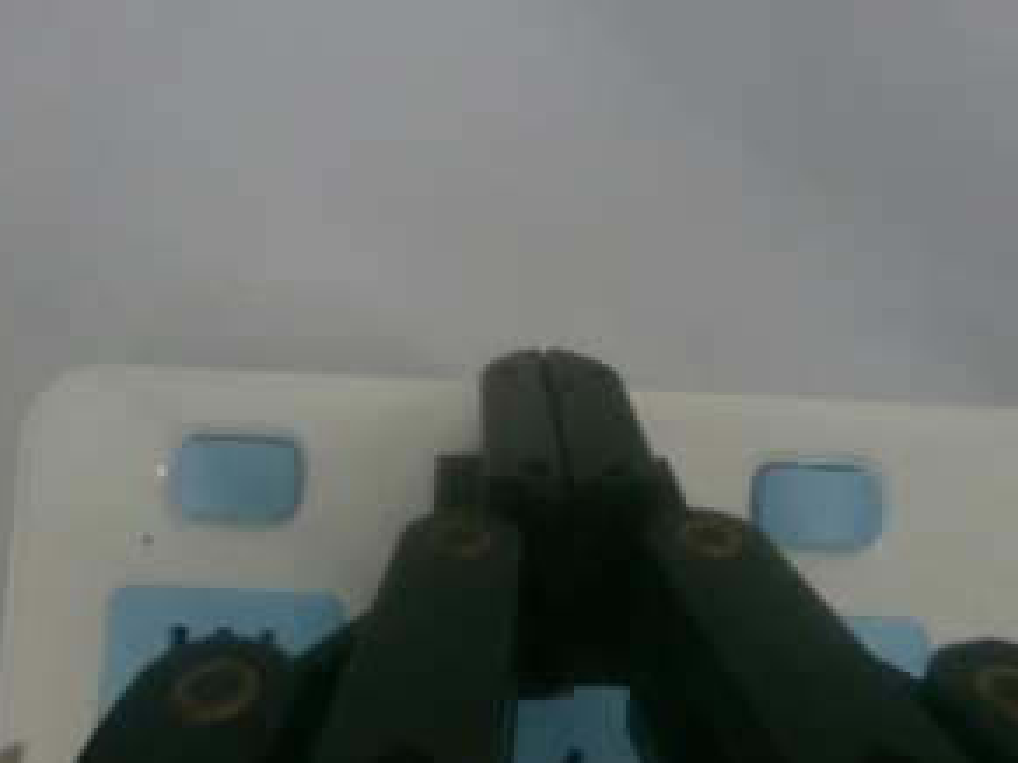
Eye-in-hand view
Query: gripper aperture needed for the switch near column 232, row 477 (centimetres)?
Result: 1.2 cm
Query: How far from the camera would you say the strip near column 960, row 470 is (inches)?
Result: 4.4 in
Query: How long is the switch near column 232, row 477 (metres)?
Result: 0.019 m
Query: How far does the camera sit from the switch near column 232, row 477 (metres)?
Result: 0.108 m
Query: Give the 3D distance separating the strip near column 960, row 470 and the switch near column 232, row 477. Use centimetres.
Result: 10.6 cm
